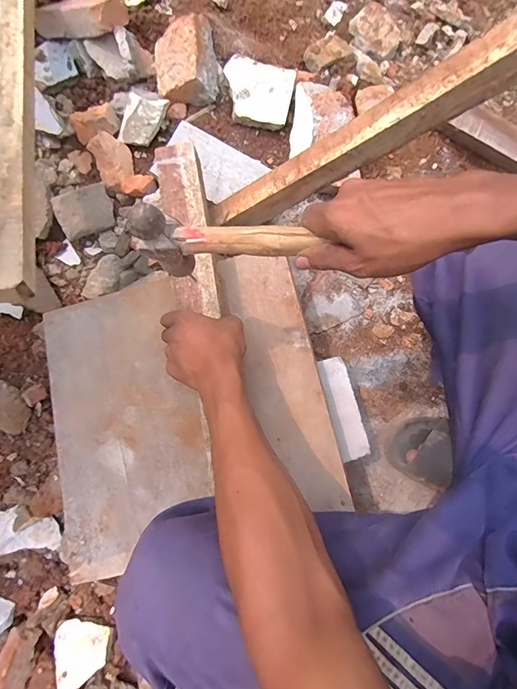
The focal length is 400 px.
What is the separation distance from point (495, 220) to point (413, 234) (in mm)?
51

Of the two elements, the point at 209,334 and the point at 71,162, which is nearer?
the point at 209,334

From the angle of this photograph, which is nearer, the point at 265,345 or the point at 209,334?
the point at 209,334

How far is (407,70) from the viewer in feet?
2.602

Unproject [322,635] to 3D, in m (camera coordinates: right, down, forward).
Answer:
(0.038, 0.174, 0.237)

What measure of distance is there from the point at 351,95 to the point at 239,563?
2.585ft

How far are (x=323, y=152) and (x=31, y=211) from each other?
501 millimetres

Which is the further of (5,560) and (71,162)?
(71,162)

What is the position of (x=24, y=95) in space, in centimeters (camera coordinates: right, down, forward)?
(-32.9, -35.0, 55.9)

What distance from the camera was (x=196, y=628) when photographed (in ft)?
1.015

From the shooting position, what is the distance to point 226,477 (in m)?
0.334

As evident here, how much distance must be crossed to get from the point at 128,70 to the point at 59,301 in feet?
1.413

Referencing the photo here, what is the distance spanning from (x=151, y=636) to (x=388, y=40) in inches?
38.33

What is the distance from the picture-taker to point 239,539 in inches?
11.68

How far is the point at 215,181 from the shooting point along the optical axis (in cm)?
69.3

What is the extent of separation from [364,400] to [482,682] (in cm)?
42.7

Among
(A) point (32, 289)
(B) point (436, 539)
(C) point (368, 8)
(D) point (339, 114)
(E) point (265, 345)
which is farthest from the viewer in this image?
(C) point (368, 8)

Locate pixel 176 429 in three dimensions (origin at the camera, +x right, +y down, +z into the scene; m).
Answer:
(-0.118, 0.123, 0.576)

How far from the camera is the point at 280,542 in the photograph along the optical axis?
0.947 feet

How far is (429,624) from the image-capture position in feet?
1.096

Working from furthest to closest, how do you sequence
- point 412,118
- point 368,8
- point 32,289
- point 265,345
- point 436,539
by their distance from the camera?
point 368,8, point 265,345, point 32,289, point 412,118, point 436,539

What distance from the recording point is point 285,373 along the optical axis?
22.33 inches

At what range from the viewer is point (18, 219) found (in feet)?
1.610
